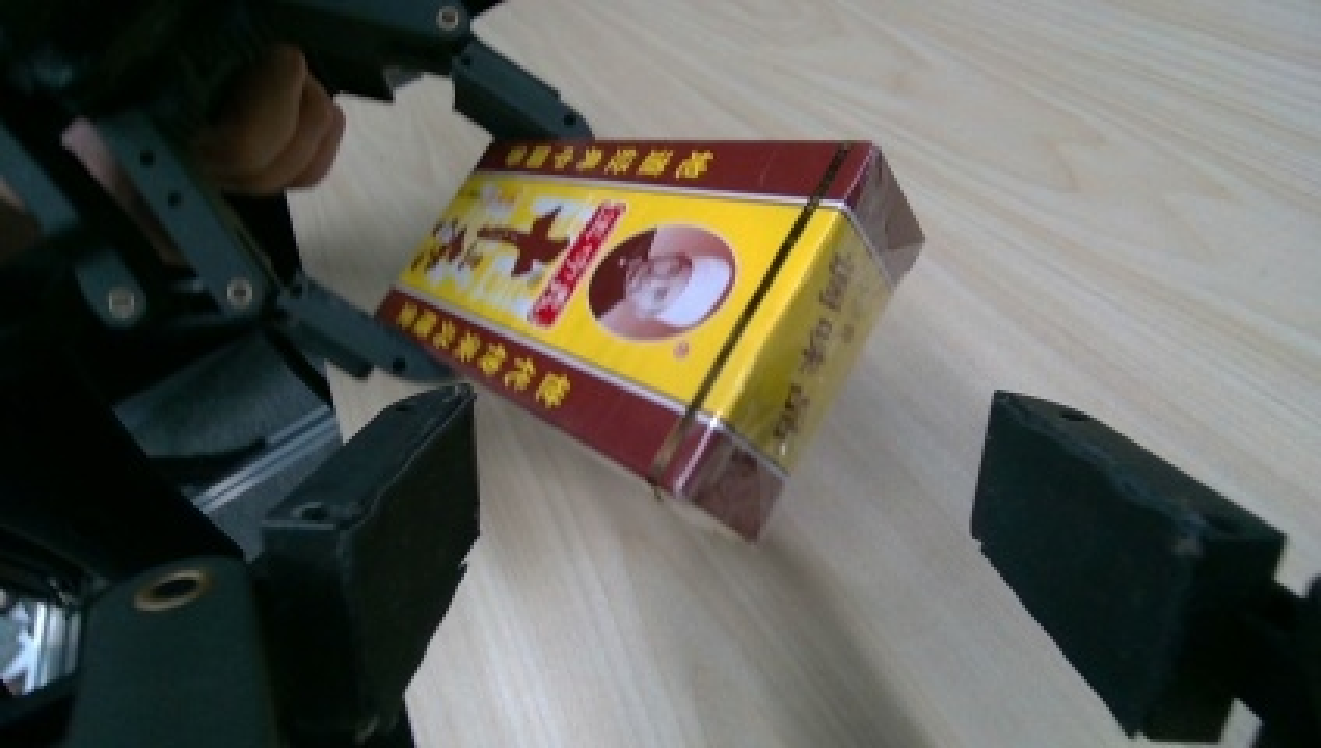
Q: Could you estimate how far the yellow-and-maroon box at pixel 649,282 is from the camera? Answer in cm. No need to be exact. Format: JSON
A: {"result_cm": 11}
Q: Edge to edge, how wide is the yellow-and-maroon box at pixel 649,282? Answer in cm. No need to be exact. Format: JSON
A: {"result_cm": 6}
